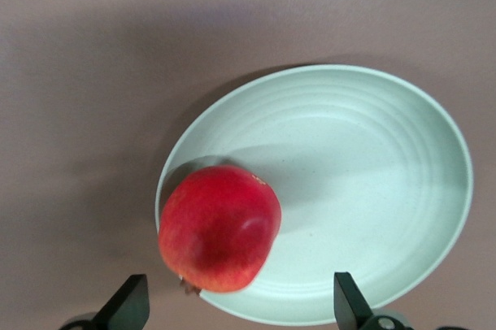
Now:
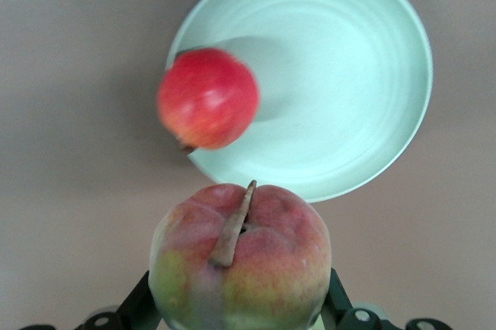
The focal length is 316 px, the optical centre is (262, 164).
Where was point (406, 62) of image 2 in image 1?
[438, 166]
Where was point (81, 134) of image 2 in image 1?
[44, 254]
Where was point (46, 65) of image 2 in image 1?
[2, 179]
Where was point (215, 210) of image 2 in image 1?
out of view
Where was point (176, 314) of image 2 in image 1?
moved
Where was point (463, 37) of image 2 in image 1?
[494, 136]
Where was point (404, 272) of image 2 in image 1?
out of view
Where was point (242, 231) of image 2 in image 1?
out of view
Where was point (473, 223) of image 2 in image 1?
out of view
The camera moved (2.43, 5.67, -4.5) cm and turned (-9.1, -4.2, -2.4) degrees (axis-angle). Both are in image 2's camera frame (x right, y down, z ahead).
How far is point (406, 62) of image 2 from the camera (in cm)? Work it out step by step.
Match in image 1: (438, 166)
Lens distortion: small
Corrected for the turn = (438, 166) rotated by (9.1, 4.2, 2.4) degrees = (473, 123)
Parallax in x = 473 - 406 = 67 px
Pixels from centre = 473 - 262 = 211 px
Depth = (focal length * move right - pixels from centre * move ahead) / parallax = (316 * 2.43 - 211 * (-4.5)) / 67 = (767.88 - (-949.5)) / 67 = 1717.38 / 67 = 25.6 cm
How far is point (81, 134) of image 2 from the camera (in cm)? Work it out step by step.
Match in image 1: (44, 254)
Lens distortion: small
Corrected for the turn = (44, 254) rotated by (9.1, 4.2, 2.4) degrees = (80, 191)
Parallax in y = 191 - 134 = 57 px
Pixels from centre = 191 - 164 = 27 px
Depth = (focal length * move down - pixels from centre * move ahead) / parallax = (316 * 5.67 - 27 * (-4.5)) / 57 = (1791.72 - (-121.5)) / 57 = 1913.22 / 57 = 33.6 cm
